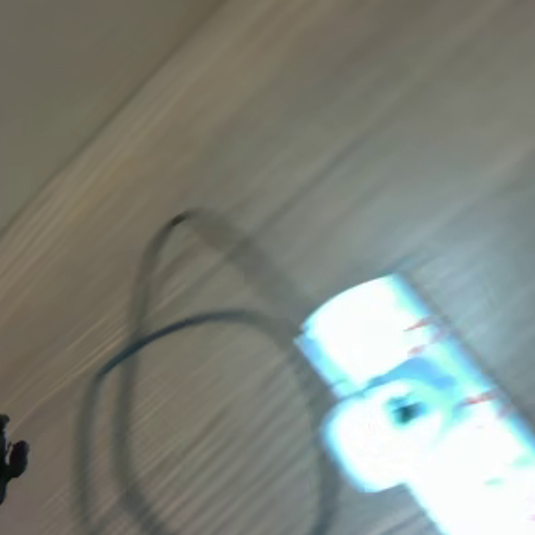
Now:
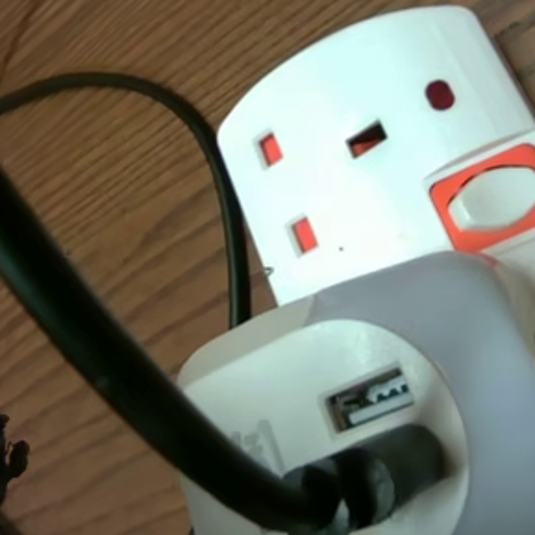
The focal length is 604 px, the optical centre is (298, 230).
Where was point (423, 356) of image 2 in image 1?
[407, 384]
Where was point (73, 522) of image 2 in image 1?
out of view
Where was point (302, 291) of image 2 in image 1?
[355, 384]
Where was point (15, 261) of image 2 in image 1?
moved
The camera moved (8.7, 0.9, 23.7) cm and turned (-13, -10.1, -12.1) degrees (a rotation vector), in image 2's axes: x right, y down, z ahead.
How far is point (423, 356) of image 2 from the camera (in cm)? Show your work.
In image 1: (407, 384)
Lens distortion: small
Corrected for the turn = (407, 384) rotated by (13, 10.1, 12.1) degrees = (494, 279)
Shift in y = 279 - 356 = -77 px
Pixels from centre = 279 - 230 = 49 px
Depth = (focal length * move down - pixels from centre * move ahead) / shift = (604 * 0.9 - 49 * 23.7) / (-77) = (543.6 - 1161.3) / (-77) = -617.7 / (-77) = 8.0 cm
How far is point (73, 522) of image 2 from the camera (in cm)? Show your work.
In image 1: out of view, so can't triangulate
Estimated depth ~ 20.5 cm
